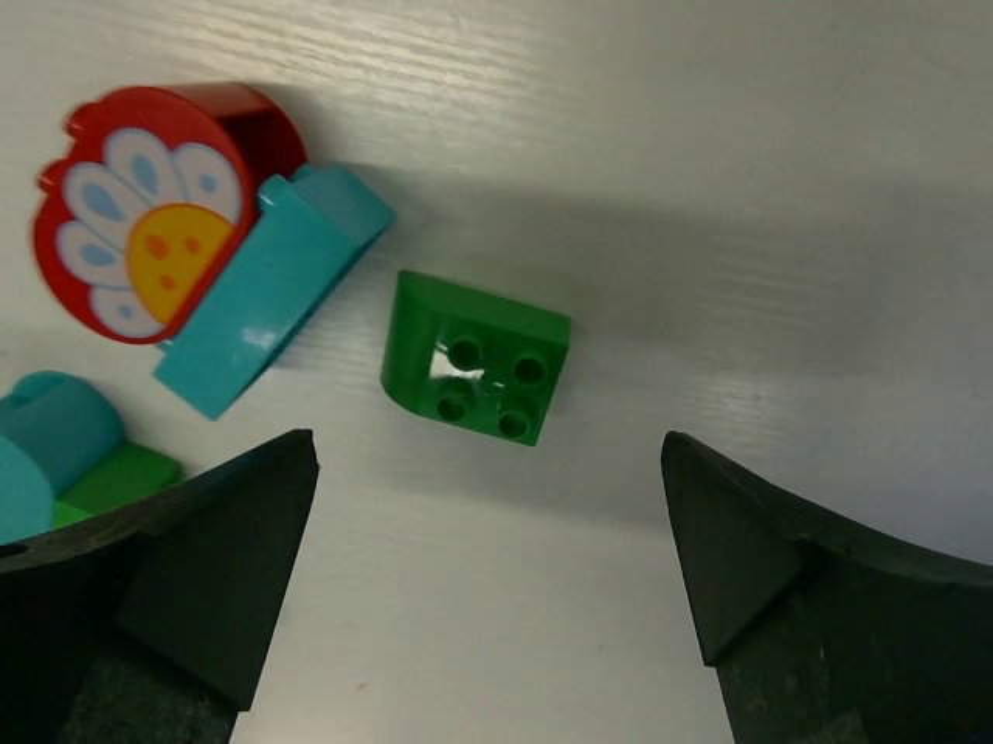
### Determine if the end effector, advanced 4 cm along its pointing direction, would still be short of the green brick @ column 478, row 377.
nope

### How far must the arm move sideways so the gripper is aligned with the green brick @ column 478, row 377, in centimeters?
0.2 left

